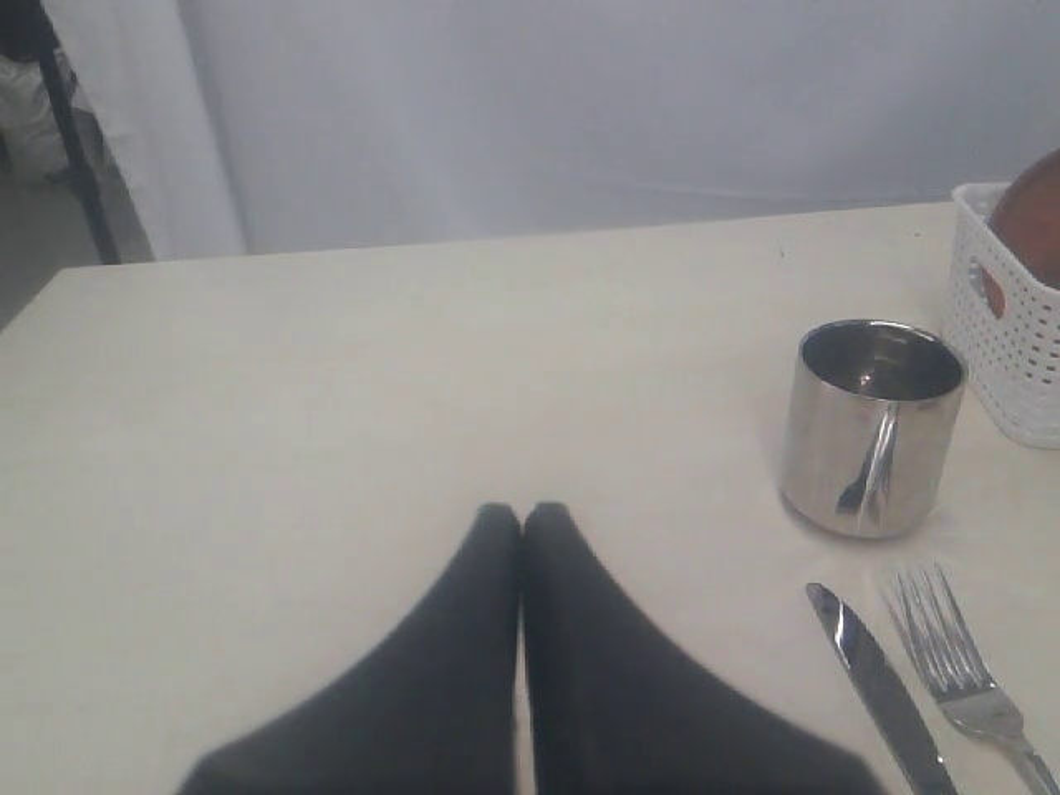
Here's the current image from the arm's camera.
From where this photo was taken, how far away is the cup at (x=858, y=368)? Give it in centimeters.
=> Roughly 39.6cm from the viewpoint.
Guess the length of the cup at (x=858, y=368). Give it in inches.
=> 4.0in or so.
